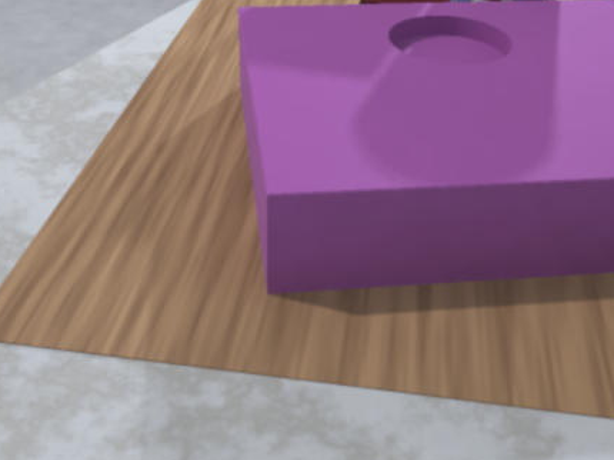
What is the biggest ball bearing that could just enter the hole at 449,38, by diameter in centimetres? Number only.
5
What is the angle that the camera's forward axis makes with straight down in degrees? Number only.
54
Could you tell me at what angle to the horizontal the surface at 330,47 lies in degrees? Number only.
0
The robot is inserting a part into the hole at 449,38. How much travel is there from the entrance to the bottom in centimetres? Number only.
1
